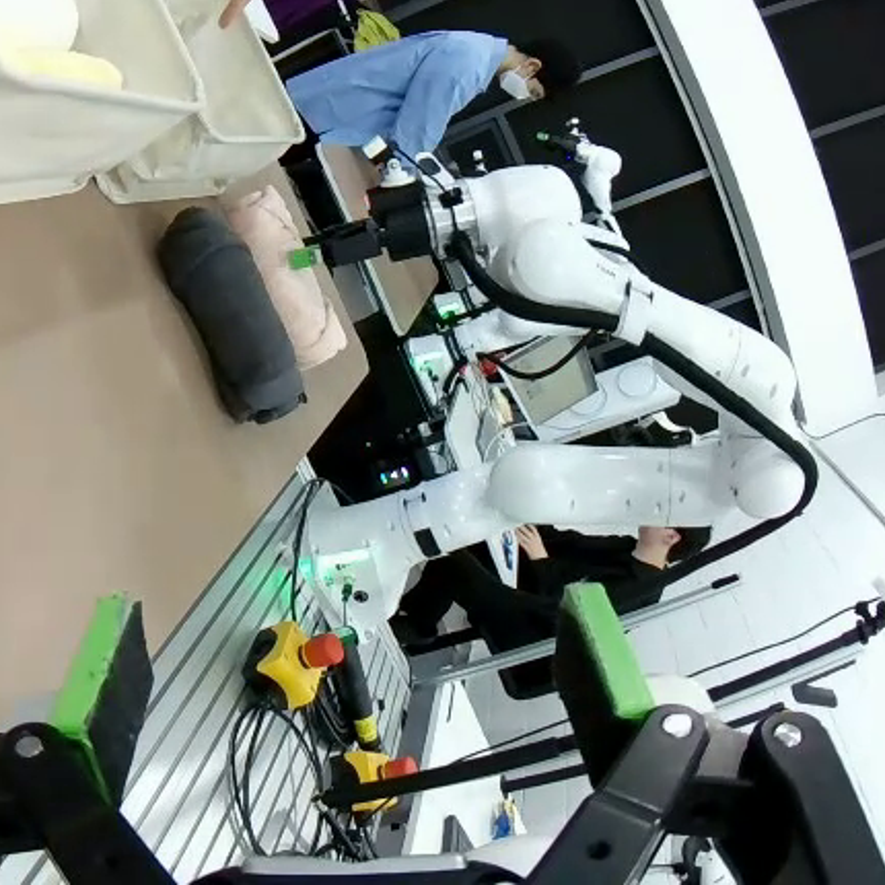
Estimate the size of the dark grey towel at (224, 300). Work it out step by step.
Physical size ≈ 20.9 cm
Opposite edges: (183, 213), (278, 416)
Size in the image = sqrt((278 - 183)^2 + (416 - 213)^2) = 224 px
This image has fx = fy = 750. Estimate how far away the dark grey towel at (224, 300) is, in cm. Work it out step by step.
Distance = focal length * physical size / size in the image = 750 * 20.9 / 224 = 70.0 cm
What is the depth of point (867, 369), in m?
3.572
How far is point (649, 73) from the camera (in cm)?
362.3
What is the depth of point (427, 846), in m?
0.895
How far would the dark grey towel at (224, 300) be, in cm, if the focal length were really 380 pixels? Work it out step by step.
Distance = focal length * physical size / size in the image = 380 * 20.9 / 224 = 35.5 cm
